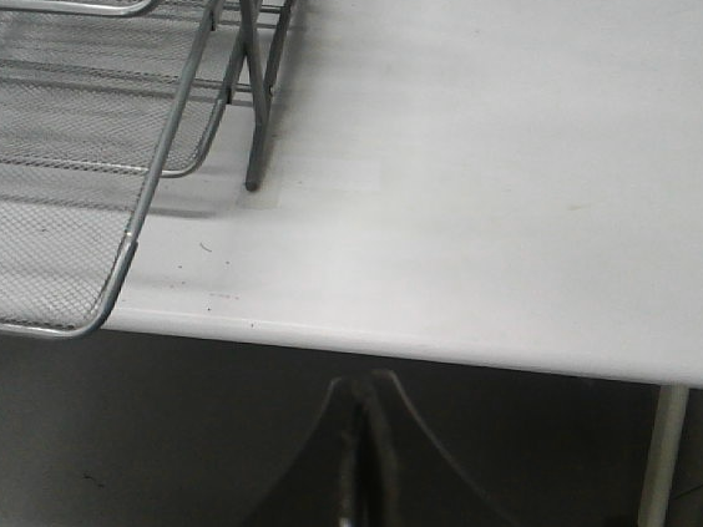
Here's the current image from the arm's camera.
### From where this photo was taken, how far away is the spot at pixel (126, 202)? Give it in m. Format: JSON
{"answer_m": 0.455}

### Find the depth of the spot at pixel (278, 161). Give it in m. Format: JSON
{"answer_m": 0.473}

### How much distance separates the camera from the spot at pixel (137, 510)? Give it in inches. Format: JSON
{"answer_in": 39.8}

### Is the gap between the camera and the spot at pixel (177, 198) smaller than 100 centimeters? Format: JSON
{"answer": true}

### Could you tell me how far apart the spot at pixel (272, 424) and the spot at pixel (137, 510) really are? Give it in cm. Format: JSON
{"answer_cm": 24.9}

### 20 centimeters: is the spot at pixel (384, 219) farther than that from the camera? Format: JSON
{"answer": true}

